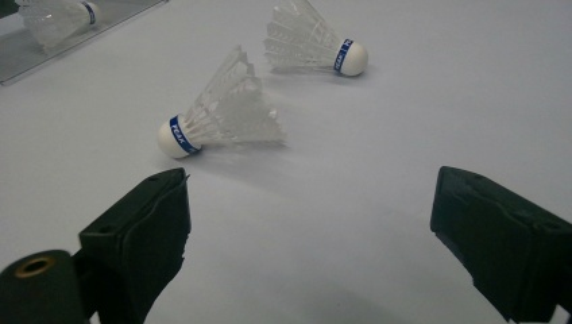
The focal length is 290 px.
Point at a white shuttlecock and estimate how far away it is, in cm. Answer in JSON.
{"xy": [302, 43], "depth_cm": 22.9}
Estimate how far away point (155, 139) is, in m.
0.215
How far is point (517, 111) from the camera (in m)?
0.195
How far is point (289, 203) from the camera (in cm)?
16.4
